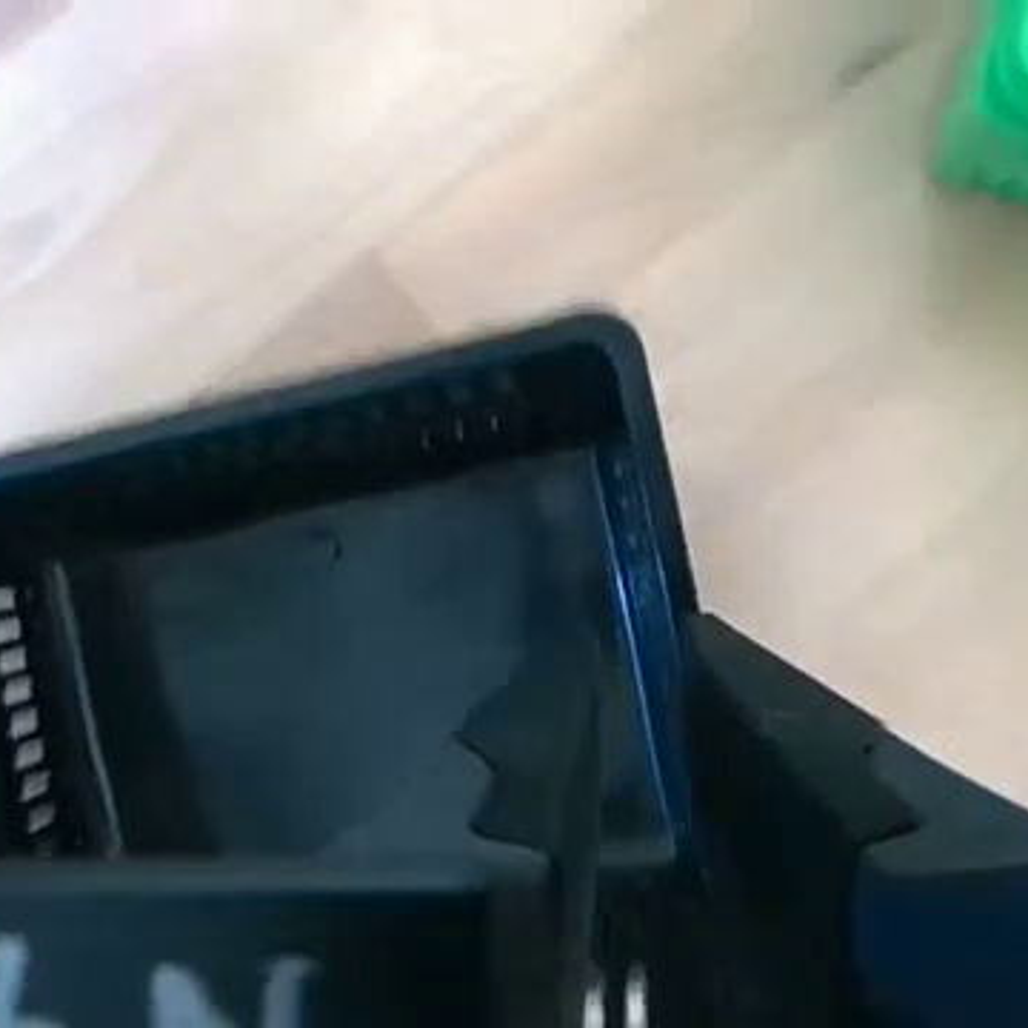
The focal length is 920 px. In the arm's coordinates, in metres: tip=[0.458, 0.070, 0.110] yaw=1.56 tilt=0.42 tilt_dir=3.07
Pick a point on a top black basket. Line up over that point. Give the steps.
Top black basket: pixel (209, 629)
Where the gripper would land: (586, 622)
Error right in the image: about -0.089 m
Error up in the image: about -0.001 m
Image right, in the arm's axes = (cos(yaw), sin(yaw)) = (cos(1.56), sin(1.56)) = (0.011, 1.000)
Image up, in the arm's axes = (-sin(yaw), cos(yaw)) = (-1.000, 0.011)
Move = error right * image right + error up * image up = -0.089 * (0.011, 1.000) + (-0.001) * (-1.000, 0.011) = (0.000, -0.089) m
Goal = tip + move = (0.458, 0.070) + (0.000, -0.089) = (0.458, -0.019) m
Length of the move = sqrt(0.000^2 + (-0.089)^2) = 0.089 m
Already lined up (within 0.02 m)? 0.089 >= 0.02, so no
